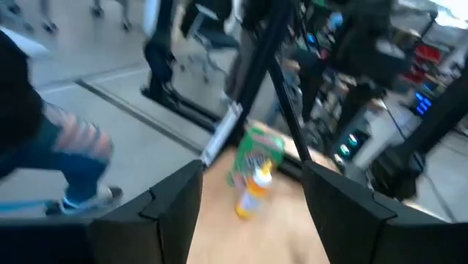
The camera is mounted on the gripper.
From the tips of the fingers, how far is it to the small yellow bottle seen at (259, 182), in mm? 285 millimetres
